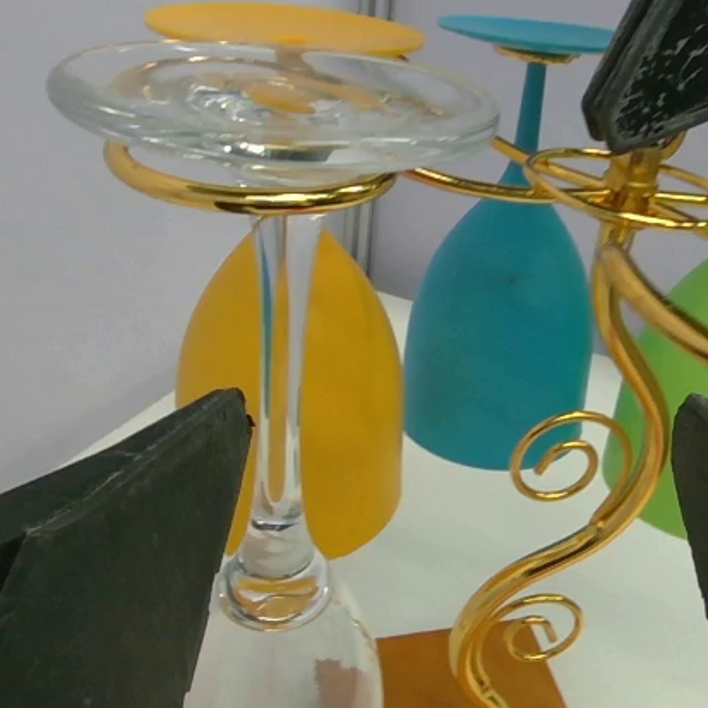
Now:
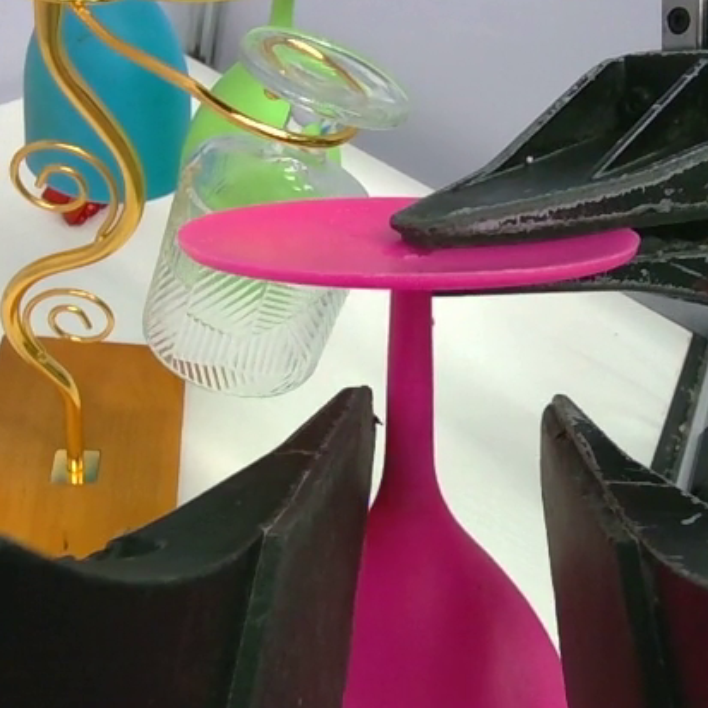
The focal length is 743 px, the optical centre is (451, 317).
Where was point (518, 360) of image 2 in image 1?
out of view
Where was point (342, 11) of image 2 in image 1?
hidden
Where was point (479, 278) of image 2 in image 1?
moved
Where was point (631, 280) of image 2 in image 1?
moved
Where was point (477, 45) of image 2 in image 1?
hidden
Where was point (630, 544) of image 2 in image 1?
on the gripper
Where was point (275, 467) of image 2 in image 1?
on the gripper
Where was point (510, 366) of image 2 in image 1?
out of view
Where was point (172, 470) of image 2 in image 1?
out of view
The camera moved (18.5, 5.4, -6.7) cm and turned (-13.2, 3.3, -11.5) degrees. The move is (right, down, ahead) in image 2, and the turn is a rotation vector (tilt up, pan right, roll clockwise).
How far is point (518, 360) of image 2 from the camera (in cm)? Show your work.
Same point in image 1: out of view, so can't triangulate
Depth ≈ 68.3 cm
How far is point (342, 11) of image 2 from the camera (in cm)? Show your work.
Same point in image 1: hidden, so can't triangulate
Depth ≈ 86.9 cm
